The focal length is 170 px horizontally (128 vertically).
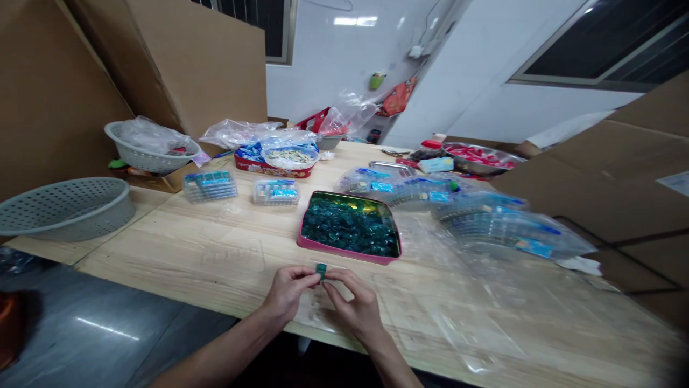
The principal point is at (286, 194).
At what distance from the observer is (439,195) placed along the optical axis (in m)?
0.52

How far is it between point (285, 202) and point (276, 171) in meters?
0.21

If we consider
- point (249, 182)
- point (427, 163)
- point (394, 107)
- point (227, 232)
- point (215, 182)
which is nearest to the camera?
point (227, 232)

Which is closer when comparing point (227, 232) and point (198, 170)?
point (227, 232)

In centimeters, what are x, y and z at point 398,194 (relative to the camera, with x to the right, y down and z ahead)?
(35.5, 0.2, 53.4)

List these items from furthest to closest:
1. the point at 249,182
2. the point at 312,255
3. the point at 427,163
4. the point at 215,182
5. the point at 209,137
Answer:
the point at 427,163, the point at 209,137, the point at 249,182, the point at 215,182, the point at 312,255

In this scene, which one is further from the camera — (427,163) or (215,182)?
(427,163)

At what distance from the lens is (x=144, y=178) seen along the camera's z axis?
0.57 metres

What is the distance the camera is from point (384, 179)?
553 mm

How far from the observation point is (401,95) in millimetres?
1395

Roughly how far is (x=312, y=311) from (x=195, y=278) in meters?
0.26

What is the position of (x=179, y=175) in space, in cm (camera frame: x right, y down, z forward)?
(-36.7, -8.4, 57.4)

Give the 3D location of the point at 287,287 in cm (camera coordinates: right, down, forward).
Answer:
(0.1, 19.7, 26.6)

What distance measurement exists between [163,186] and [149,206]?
0.341 feet

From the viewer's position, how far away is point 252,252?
1.363ft

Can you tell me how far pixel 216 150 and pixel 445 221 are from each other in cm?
99.7

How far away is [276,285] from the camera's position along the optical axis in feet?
0.92

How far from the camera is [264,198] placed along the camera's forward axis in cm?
54.4

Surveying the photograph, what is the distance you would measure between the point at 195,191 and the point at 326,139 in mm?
731

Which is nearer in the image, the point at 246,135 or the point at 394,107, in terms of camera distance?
the point at 246,135

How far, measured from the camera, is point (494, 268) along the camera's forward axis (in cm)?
40.3

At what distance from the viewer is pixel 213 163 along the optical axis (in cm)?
78.4

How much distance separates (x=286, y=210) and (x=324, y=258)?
0.22 m
